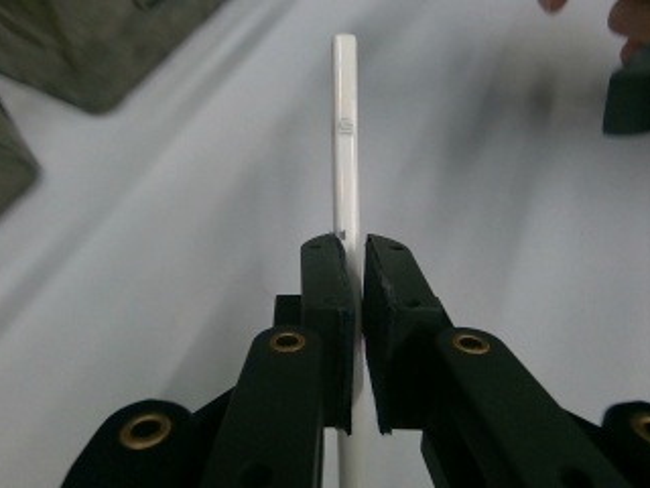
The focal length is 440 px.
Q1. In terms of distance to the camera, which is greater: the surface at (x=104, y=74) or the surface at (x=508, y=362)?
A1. surface at (x=104, y=74)

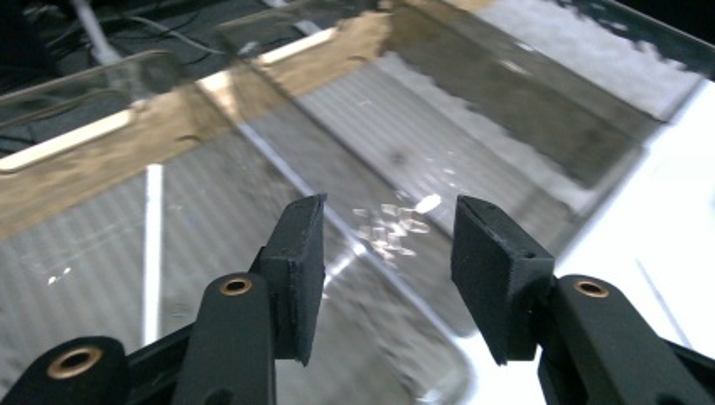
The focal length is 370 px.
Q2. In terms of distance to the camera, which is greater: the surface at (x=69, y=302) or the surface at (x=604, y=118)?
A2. surface at (x=604, y=118)

